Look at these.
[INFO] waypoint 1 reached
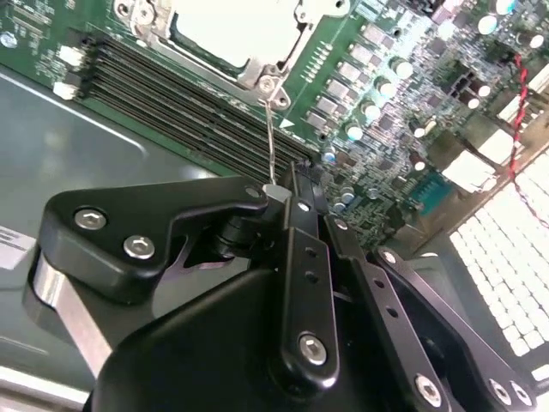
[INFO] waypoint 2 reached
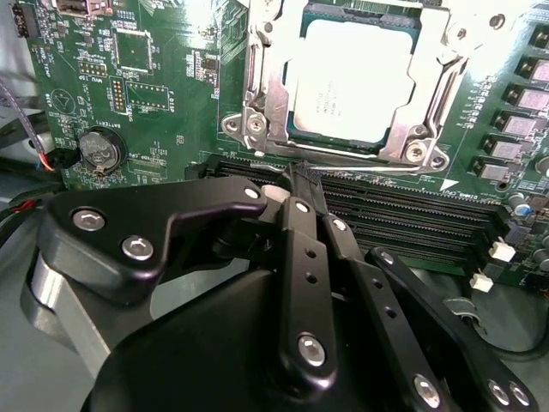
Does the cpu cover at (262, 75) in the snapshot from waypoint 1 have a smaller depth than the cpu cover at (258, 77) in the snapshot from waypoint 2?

no

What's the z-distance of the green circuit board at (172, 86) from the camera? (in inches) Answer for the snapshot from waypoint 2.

about 6.0 inches

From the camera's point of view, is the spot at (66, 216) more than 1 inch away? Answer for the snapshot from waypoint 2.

yes

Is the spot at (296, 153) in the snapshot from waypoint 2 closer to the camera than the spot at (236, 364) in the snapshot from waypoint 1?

no

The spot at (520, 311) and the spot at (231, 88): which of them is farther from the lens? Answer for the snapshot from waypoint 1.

the spot at (231, 88)

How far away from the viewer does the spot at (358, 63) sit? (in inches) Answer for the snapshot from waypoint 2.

about 5.0 inches

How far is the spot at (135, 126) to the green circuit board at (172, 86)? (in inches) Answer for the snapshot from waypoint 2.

about 1.2 inches

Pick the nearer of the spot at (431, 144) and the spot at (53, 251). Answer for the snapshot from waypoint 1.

the spot at (53, 251)

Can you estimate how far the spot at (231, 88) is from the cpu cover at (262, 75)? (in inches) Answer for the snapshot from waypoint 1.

about 0.8 inches

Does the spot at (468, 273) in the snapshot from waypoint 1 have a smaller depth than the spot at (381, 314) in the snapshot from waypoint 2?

no

